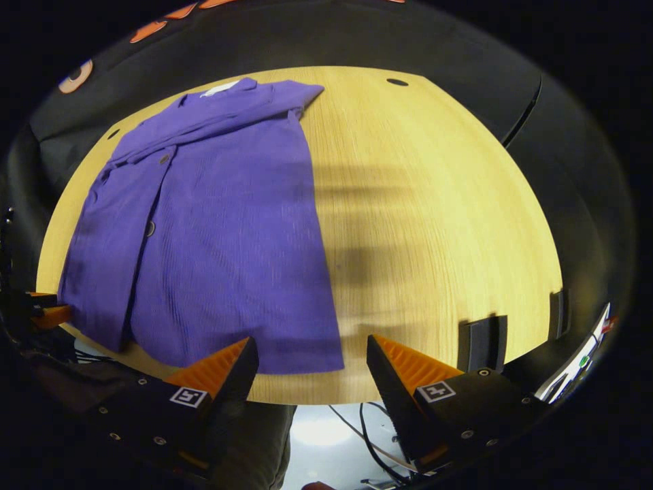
range to point x=432, y=133: 10.3 inches.
depth diff point x=158, y=265 - point x=352, y=380: 1.0 inches.
point x=269, y=275 depth estimate: 6.5 inches.
